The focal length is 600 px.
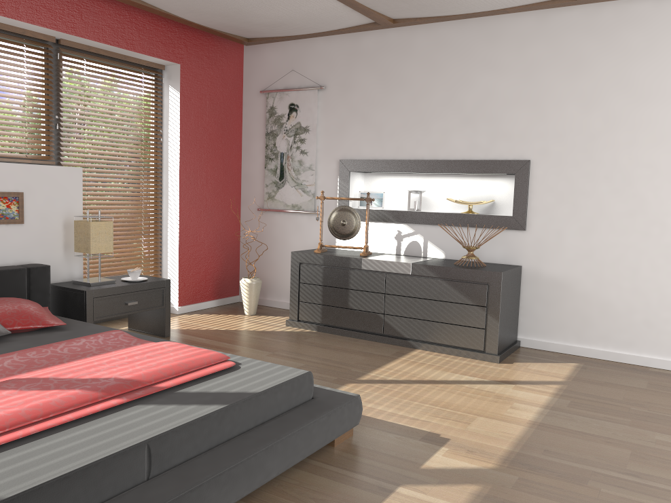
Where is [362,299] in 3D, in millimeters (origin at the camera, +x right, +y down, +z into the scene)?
(201, 361, 4508)

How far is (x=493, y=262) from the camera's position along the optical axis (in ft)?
14.9

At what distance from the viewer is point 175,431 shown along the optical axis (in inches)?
76.8

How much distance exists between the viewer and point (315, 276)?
4.72 m

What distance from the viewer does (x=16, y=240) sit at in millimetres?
3815

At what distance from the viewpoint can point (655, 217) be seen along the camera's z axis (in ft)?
13.0

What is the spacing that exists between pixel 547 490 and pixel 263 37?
4.21m

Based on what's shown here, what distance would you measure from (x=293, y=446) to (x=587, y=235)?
284 cm

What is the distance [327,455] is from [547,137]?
113 inches

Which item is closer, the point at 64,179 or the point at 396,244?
the point at 64,179

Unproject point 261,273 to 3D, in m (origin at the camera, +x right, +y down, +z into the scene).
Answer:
(-0.70, 0.21, 5.70)

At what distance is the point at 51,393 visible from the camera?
208cm

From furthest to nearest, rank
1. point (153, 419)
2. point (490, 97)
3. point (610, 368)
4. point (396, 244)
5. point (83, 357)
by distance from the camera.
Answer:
point (396, 244) > point (490, 97) > point (610, 368) > point (83, 357) > point (153, 419)

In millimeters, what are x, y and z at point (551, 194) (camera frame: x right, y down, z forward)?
(1541, -406, 4287)

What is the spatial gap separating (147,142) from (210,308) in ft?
5.12

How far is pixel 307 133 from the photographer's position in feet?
17.4

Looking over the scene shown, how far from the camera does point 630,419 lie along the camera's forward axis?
304 centimetres

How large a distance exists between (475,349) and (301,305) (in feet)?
4.70

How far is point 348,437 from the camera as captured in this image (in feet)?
8.80

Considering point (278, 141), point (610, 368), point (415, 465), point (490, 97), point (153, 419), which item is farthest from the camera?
point (278, 141)

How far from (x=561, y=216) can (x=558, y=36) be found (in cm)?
125

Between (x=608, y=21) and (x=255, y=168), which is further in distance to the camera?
(x=255, y=168)

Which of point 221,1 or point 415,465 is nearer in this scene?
point 415,465
